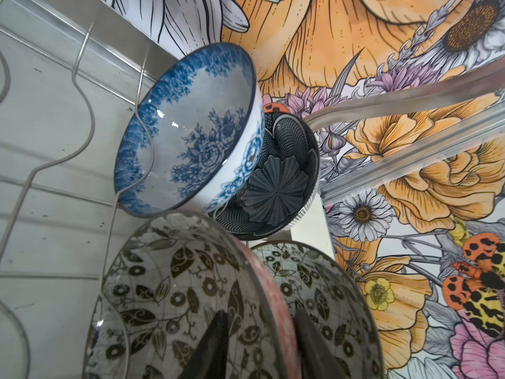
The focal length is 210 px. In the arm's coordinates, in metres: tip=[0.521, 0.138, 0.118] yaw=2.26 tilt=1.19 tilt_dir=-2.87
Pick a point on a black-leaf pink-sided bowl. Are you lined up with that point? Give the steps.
Black-leaf pink-sided bowl: at (176, 295)
Where the gripper would land if lowered vertically: (187, 327)
Error right in the image ~ -0.010 m
Error up in the image ~ 0.016 m
Image right, in the arm's axes = (cos(yaw), sin(yaw)) = (cos(2.26), sin(2.26)) = (-0.636, 0.772)
Image up, in the arm's axes = (-sin(yaw), cos(yaw)) = (-0.772, -0.636)
Move = error right * image right + error up * image up = -0.010 * (-0.636, 0.772) + 0.016 * (-0.772, -0.636) = (-0.006, -0.018) m
Target = tip + move = (0.521, 0.138) + (-0.006, -0.018) = (0.515, 0.120) m
Length of the move = sqrt((-0.006)**2 + (-0.018)**2) = 0.019 m
Lined up (within 0.02 m)? 0.019 < 0.02, so yes
